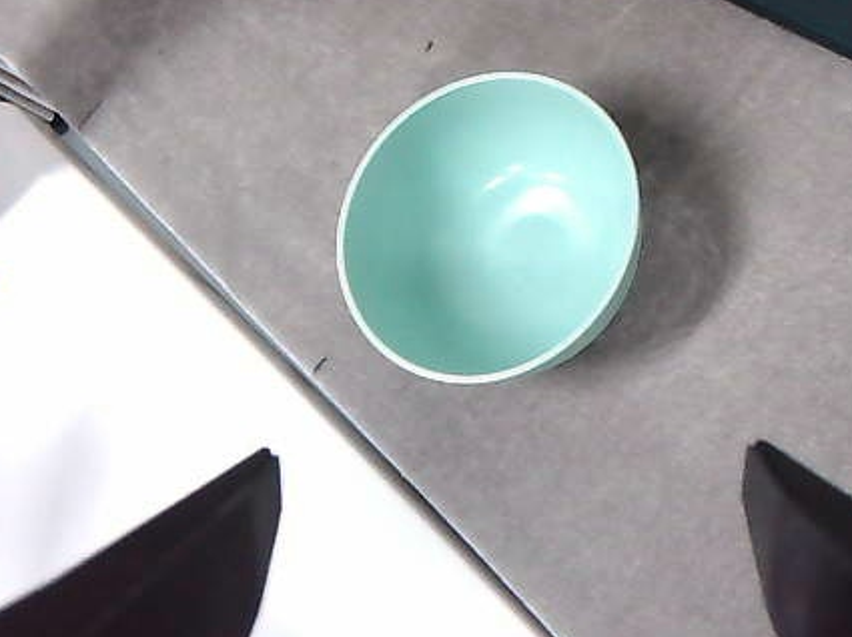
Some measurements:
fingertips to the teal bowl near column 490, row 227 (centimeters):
26.4
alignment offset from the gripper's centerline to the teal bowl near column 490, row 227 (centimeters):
0.9 left, 5.5 down
